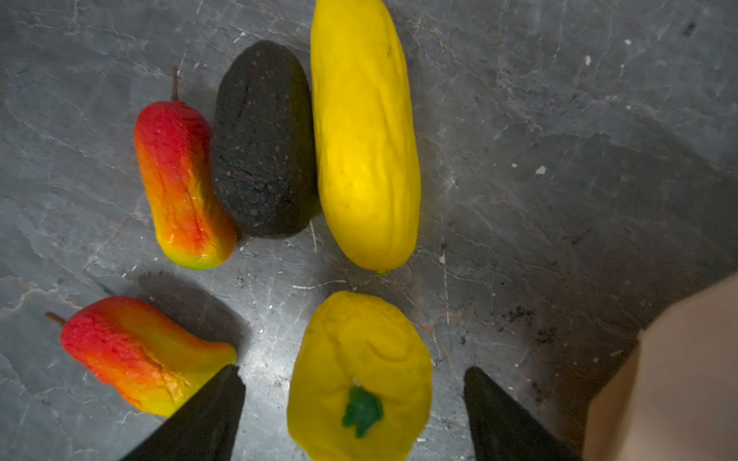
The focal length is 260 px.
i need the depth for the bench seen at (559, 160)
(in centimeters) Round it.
16

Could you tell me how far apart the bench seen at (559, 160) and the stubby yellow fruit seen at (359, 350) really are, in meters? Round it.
0.16

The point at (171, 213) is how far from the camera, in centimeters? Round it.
13

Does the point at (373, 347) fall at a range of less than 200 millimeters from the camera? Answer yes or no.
Yes

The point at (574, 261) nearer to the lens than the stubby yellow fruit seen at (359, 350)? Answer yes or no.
No

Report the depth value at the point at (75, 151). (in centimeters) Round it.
16

